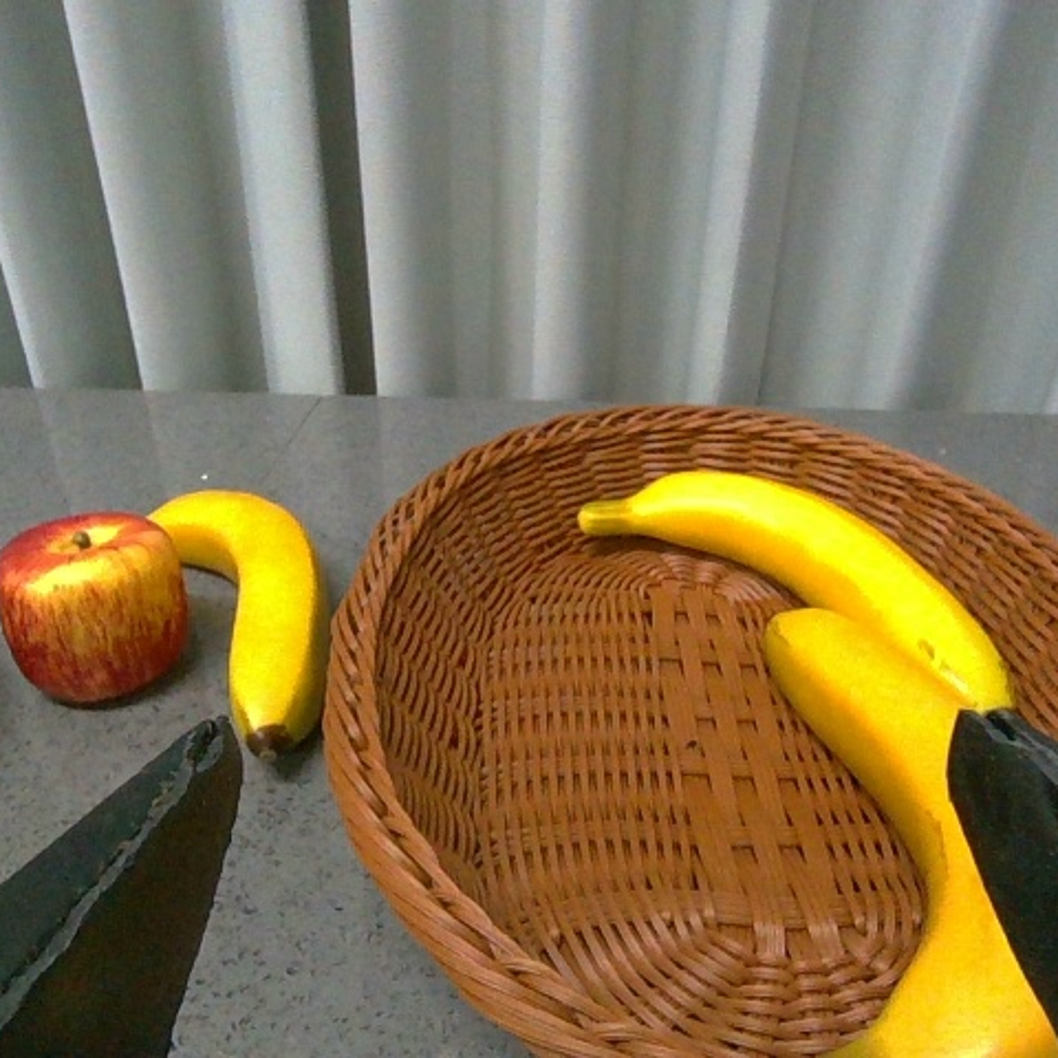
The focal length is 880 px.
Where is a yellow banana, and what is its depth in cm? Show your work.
Pixel: (783, 530)
Endpoints: (643, 488), (993, 644)
Size in pixels = √((993 − 643)² + (644 − 488)²) = 383 px
Physical size ≈ 15.9 cm
Depth = focal length × physical size ÷ size in pixels = 880 × 15.9 ÷ 383 = 36.5 cm
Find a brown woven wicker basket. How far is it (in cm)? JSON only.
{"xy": [591, 805], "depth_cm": 28.8}
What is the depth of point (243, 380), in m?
0.676
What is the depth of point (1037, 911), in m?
0.087
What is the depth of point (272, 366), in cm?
65.7
